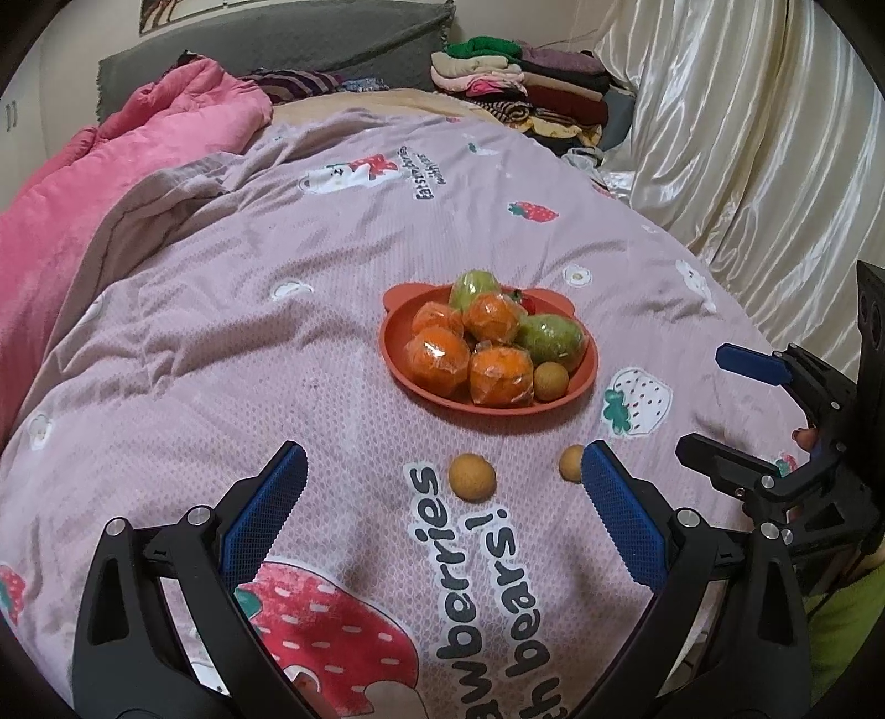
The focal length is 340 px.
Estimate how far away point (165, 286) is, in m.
0.219
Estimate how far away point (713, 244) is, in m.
1.100
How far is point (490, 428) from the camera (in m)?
0.207
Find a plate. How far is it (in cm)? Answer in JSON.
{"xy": [404, 300], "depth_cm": 26.1}
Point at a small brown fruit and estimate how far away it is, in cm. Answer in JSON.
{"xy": [471, 478], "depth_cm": 17.4}
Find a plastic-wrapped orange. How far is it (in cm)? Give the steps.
Pixel: (437, 355)
Endpoints: (414, 336), (462, 383)
Size in the image = sqrt((462 - 414)^2 + (383 - 336)^2) = 67 px
Real size ≈ 4.0 cm
Depth = focal length * real size / size in the image = 340 * 4.0 / 67 = 20.3 cm
